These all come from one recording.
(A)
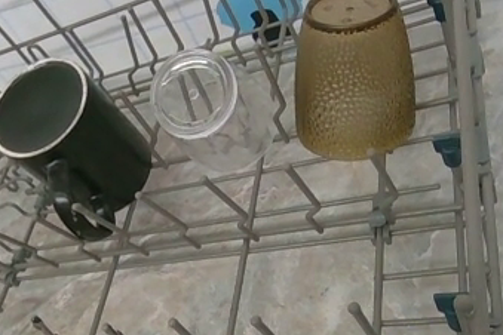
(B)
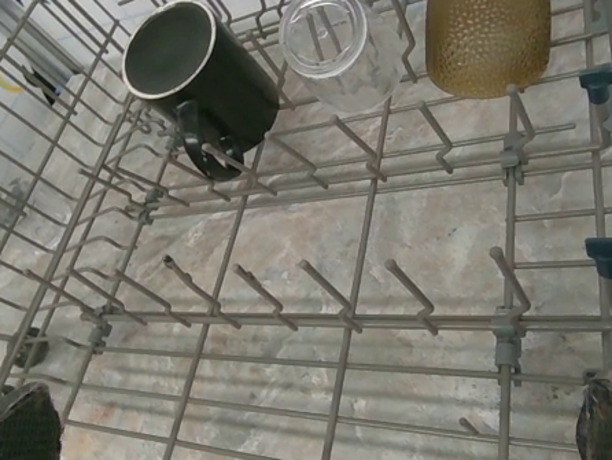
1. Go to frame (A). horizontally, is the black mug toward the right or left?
left
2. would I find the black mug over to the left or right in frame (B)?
left
